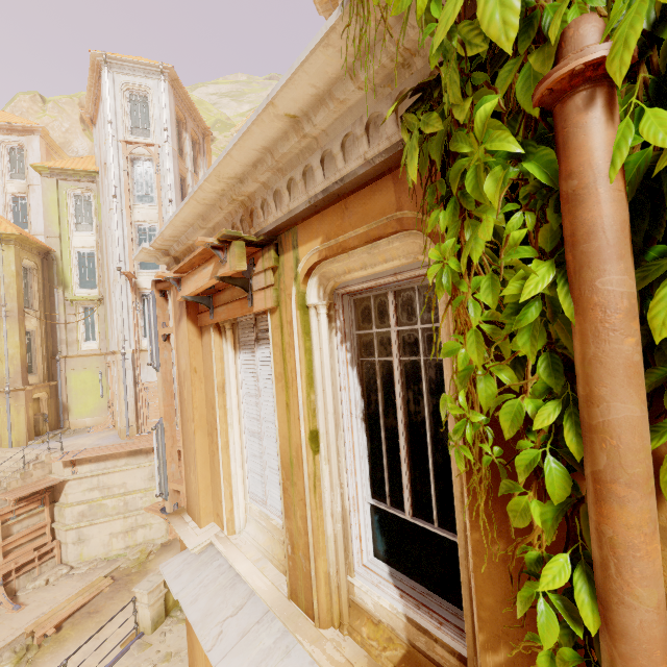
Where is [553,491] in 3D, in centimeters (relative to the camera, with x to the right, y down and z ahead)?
(74, 53, 112)

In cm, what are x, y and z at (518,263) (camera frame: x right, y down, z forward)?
(68, -26, 123)

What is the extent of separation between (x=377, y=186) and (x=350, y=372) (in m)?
1.67

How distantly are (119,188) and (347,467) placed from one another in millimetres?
21370

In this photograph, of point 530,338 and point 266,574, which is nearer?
point 530,338

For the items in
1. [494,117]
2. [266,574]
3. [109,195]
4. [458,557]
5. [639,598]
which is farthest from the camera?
[109,195]

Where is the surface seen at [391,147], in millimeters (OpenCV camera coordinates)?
(363, -1167, 2092)

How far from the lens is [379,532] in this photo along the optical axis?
3.13 m

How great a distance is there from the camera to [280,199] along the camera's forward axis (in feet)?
10.1

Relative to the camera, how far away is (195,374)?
522cm

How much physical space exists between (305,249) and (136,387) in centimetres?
1882

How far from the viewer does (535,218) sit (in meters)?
1.16

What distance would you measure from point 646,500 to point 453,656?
2.28 m

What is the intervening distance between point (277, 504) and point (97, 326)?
23714mm

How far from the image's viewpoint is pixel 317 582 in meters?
3.18

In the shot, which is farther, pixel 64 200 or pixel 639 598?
pixel 64 200

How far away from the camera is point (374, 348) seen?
3082mm

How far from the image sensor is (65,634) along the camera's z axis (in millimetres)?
12094

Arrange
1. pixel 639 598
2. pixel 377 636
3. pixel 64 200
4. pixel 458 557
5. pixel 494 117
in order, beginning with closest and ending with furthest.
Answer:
pixel 639 598, pixel 494 117, pixel 458 557, pixel 377 636, pixel 64 200

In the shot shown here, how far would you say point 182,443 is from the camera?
5.63 meters

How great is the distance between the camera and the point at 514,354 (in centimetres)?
122

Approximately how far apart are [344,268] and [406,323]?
2.35ft

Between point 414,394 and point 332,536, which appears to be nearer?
point 414,394
